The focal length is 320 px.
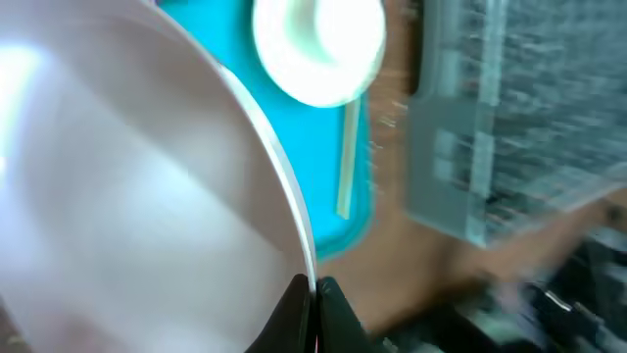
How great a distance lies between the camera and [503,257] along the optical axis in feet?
2.143

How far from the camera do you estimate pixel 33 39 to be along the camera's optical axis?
10.9 centimetres

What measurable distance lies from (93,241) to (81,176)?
0.091 feet

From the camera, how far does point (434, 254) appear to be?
0.522m

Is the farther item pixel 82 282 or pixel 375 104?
pixel 375 104

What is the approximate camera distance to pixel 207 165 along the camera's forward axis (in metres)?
0.116

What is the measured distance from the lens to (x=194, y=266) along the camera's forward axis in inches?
4.78

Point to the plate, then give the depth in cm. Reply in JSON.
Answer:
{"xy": [128, 186], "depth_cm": 12.3}

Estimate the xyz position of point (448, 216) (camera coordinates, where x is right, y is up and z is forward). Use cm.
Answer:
(16.2, -4.7, 38.5)

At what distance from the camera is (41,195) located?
0.427 ft

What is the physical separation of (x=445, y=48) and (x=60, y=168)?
33.6cm

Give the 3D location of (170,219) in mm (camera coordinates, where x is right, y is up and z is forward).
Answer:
(-55, -16, 122)

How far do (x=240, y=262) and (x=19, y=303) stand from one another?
10.3 centimetres

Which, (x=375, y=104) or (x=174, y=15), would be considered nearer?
(x=174, y=15)

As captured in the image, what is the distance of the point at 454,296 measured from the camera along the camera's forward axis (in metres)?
0.591

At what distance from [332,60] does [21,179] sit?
0.196 m

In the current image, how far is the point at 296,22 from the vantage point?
232mm
